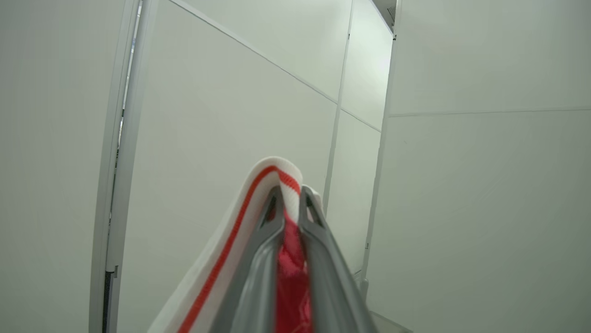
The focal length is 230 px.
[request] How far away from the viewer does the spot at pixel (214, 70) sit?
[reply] ~70.5 centimetres
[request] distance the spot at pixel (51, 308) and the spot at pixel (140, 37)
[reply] ~65.8 centimetres
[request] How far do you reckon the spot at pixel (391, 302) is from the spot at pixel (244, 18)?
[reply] ~145.6 centimetres
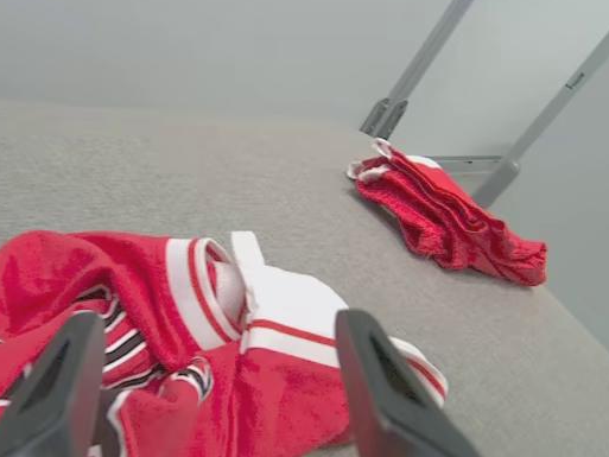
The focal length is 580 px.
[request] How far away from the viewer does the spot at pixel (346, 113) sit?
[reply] ~125.5 centimetres
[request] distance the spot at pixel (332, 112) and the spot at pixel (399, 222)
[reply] ~72.6 centimetres
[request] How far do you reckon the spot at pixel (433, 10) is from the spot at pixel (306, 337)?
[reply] ~106.6 centimetres
